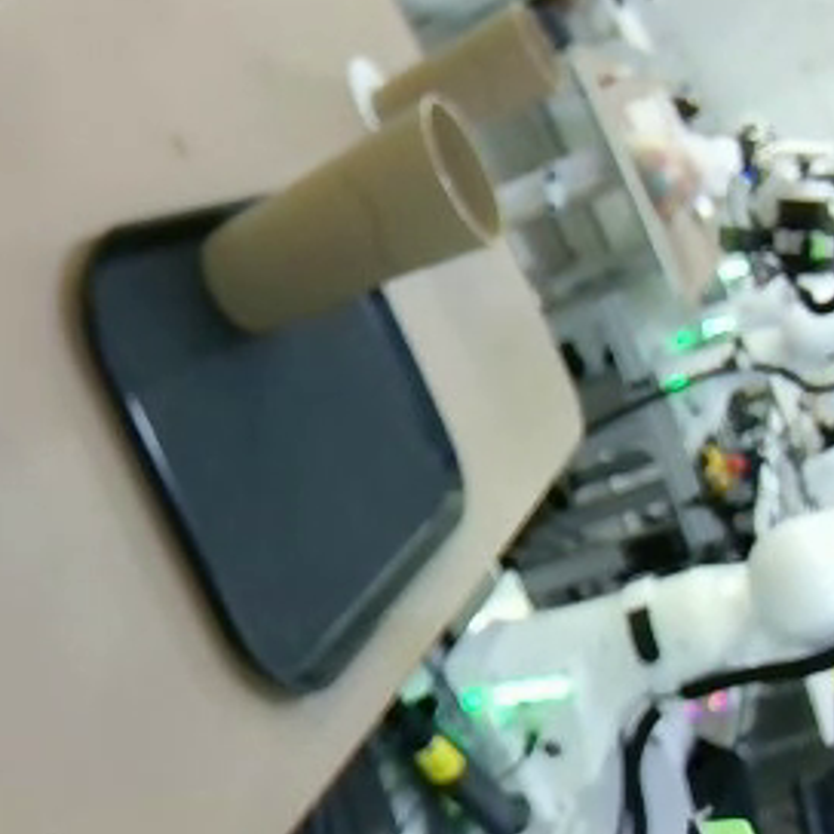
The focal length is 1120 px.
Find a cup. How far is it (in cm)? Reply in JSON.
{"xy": [403, 203], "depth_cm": 55.3}
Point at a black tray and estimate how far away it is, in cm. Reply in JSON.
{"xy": [295, 452], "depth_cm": 65.8}
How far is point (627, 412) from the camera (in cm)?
246.1
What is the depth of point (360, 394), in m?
0.751
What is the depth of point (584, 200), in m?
2.413
